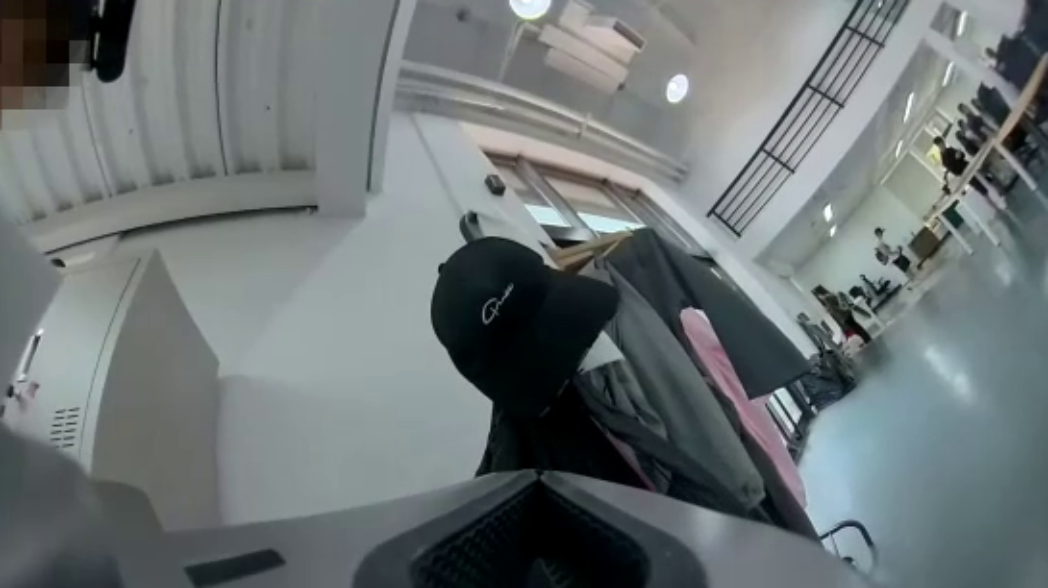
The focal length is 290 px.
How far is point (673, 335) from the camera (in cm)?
51.9
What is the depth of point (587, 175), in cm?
434.7
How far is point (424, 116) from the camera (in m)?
2.573
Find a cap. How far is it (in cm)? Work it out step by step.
Position in the image: (516, 325)
Edge pixels: (467, 378), (546, 264)
Apparent size = sqrt((546 - 467)**2 + (378 - 264)**2) = 139 px
Physical size ~ 15.1 cm
Distance from the camera = focal length * physical size / apparent size = 290 * 15.1 / 139 = 31.5 cm
